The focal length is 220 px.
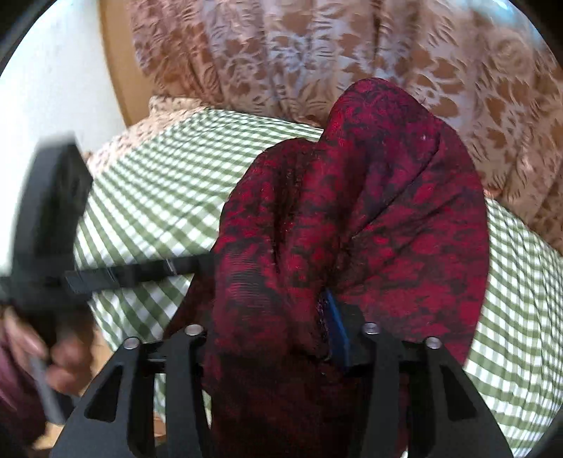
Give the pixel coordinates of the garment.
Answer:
(352, 229)

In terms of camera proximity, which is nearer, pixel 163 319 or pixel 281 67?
pixel 163 319

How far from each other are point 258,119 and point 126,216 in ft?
1.288

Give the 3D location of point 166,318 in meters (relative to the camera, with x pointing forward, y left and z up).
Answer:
(0.189, 0.117, -0.085)

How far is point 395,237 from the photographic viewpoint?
0.488ft

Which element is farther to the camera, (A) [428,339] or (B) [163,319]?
(B) [163,319]

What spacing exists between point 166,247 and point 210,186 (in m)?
0.133

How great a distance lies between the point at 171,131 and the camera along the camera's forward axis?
519 millimetres

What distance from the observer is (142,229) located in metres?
0.282

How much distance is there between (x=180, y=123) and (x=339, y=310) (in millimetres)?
690

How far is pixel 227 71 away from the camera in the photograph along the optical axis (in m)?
0.452

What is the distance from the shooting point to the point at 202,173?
36.8cm

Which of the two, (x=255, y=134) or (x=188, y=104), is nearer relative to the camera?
(x=255, y=134)

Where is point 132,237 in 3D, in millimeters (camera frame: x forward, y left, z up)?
(271, 222, -4)

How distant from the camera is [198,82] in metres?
0.556

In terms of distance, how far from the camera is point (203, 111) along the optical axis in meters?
0.582

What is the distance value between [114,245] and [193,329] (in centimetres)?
29.2

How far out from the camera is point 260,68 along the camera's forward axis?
417 mm
